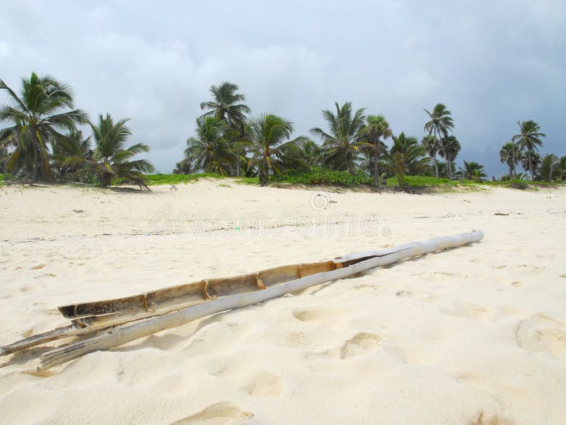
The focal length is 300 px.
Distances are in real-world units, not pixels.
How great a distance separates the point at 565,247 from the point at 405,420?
3523 mm

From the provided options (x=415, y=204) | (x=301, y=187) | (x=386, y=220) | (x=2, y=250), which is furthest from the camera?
(x=301, y=187)

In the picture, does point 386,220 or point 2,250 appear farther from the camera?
point 386,220

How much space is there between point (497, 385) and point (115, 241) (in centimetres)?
581

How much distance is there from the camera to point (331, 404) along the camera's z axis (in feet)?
3.64

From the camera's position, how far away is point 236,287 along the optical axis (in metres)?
2.21

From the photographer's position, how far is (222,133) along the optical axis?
23.9 m

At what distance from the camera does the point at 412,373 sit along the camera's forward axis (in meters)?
1.27

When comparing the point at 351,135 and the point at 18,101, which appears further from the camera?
the point at 351,135

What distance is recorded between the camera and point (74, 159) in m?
14.5

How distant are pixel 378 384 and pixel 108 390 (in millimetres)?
1073

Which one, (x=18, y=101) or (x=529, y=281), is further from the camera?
(x=18, y=101)

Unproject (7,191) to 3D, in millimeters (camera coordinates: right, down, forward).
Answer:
(-11155, -852, 11737)

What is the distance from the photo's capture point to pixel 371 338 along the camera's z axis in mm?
1599

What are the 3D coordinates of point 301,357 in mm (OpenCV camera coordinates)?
(87, 675, 1413)

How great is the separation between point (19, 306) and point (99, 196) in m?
12.8

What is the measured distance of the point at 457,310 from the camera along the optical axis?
6.16 feet

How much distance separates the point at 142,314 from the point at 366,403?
132cm

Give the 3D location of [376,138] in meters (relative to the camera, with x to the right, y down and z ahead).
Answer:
(7.47, -5.96, 24.57)

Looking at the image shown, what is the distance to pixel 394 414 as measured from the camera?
3.48 feet

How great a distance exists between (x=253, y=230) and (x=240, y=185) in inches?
463

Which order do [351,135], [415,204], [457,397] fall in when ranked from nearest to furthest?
[457,397]
[415,204]
[351,135]

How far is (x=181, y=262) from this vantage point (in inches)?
146
